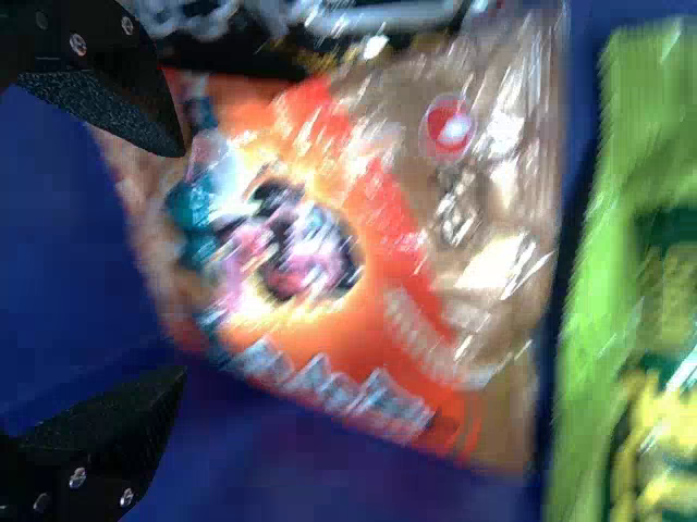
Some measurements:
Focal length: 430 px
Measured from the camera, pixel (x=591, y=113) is 130 millimeters away.
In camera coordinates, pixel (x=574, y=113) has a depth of 132 millimeters.
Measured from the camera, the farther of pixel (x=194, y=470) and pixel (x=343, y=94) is pixel (x=194, y=470).
